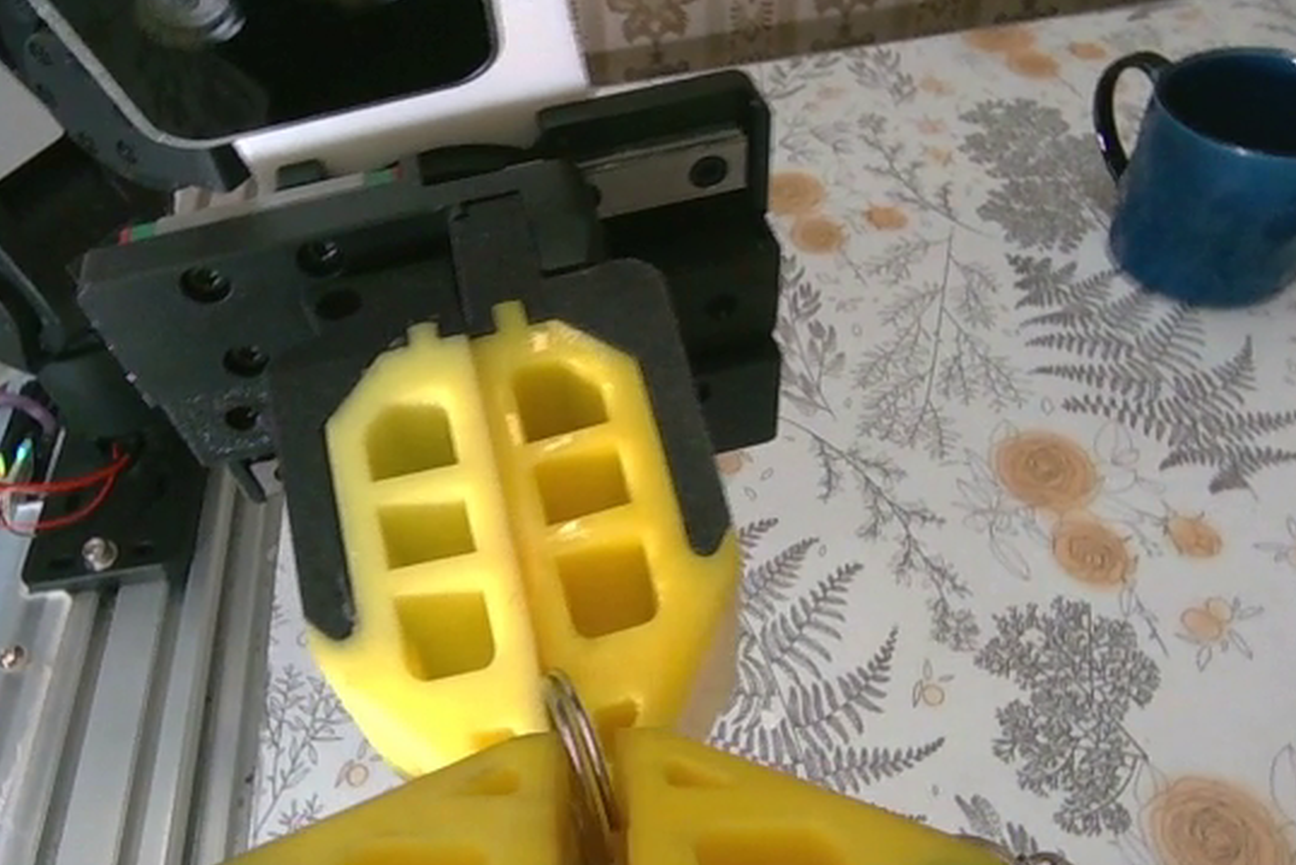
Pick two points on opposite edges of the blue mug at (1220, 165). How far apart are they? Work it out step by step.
Real size ≈ 11.6 cm
Edge pixels: (1220, 49), (1220, 304)
Apparent size = 304 - 49 = 255 px
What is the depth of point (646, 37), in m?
0.681
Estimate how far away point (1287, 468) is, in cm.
37.3
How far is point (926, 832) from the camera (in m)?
0.069
